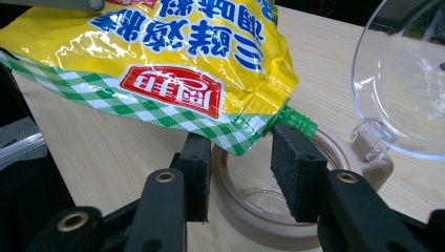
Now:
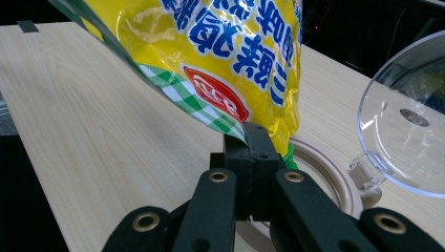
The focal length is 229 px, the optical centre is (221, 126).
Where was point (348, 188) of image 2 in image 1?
[347, 162]
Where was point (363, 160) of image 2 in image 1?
[363, 129]
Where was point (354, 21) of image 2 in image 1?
out of view
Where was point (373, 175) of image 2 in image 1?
[373, 145]
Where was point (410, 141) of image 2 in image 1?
[414, 99]
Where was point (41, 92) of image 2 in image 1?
[66, 113]
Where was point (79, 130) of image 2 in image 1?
[99, 142]
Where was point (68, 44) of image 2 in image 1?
hidden
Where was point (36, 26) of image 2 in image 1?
hidden
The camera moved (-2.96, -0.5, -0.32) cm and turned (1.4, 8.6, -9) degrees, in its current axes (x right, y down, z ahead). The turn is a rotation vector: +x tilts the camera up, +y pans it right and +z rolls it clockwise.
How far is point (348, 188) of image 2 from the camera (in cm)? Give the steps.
Match in image 1: (347, 162)
Lens distortion: small
With the camera's turn undone = (347, 162) rotated by (-1.4, -8.6, 9) degrees = (299, 181)
Disparity in x = 299 - 348 = -49 px
Pixels from centre = 299 - 221 = 78 px
Depth = (focal length · move right - pixels from centre · move ahead) / disparity = (229 · (-2.96) - 78 · (-0.32)) / (-49) = (-677.84 - (-24.96)) / (-49) = -652.88 / (-49) = 13.3 cm
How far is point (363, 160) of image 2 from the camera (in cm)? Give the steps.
Match in image 1: (363, 129)
Lens distortion: small
With the camera's turn undone = (363, 129) rotated by (-1.4, -8.6, 9) degrees = (317, 152)
Disparity in x = 317 - 363 = -46 px
Pixels from centre = 317 - 221 = 96 px
Depth = (focal length · move right - pixels from centre · move ahead) / disparity = (229 · (-2.96) - 96 · (-0.32)) / (-46) = (-677.84 - (-30.72)) / (-46) = -647.12 / (-46) = 14.1 cm
